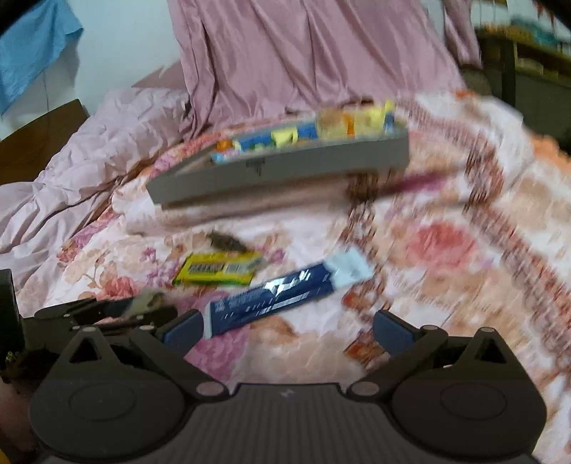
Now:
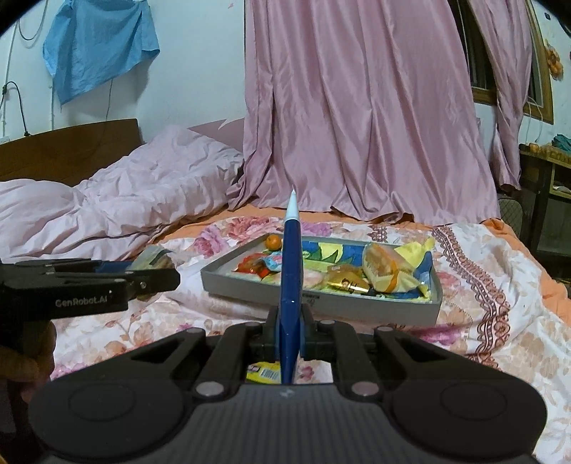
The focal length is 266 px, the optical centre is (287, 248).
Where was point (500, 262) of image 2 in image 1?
[473, 114]
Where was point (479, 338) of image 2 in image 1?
[469, 184]
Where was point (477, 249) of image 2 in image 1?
[445, 110]
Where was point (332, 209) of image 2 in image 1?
[286, 110]
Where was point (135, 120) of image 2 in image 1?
[76, 101]
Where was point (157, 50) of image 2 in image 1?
[80, 29]
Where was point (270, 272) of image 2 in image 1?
[217, 163]
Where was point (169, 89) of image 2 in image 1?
[102, 59]
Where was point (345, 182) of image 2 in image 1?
[295, 84]
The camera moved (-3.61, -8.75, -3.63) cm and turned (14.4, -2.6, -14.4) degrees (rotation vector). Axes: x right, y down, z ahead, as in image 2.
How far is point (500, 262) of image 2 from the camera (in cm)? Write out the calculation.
In image 1: (473, 114)
Lens distortion: too large to triangulate
Depth ≈ 41.2 cm
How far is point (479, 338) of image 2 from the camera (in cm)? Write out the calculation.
In image 1: (469, 184)
Lens distortion: too large to triangulate
Depth ≈ 30.4 cm
